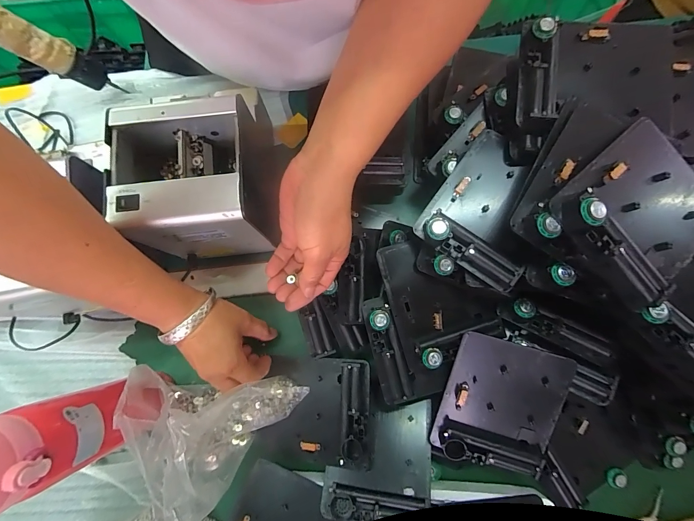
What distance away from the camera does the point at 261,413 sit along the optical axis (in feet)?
1.235

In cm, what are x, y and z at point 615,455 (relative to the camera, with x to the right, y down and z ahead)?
(30.2, 21.9, 36.6)

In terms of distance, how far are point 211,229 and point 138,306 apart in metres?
0.090

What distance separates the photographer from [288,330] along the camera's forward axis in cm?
41.1

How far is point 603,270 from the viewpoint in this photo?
250 mm

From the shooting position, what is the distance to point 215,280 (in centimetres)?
41.4

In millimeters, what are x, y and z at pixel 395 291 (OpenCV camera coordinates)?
(51, 33, 342)

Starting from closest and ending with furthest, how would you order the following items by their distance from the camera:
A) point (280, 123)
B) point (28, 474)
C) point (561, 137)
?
point (28, 474) < point (561, 137) < point (280, 123)

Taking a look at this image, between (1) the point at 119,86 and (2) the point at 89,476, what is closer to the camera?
(2) the point at 89,476

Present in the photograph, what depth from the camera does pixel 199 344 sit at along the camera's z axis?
31.2cm

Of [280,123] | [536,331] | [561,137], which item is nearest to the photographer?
[561,137]

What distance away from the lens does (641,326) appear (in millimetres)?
260

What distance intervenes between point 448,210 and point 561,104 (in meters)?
0.132

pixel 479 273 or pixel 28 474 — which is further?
pixel 479 273

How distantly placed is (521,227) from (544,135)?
104mm

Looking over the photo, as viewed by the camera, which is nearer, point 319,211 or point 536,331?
point 319,211

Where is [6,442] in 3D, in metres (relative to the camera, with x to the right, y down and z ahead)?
(-0.218, 0.116, 0.207)

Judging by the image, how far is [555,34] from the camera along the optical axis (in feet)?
0.980

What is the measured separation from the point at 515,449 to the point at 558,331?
0.126 m

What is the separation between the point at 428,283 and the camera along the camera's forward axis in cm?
34.6

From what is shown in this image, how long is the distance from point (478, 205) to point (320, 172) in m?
0.167

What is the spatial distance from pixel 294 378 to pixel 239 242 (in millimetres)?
175

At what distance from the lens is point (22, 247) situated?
0.197m
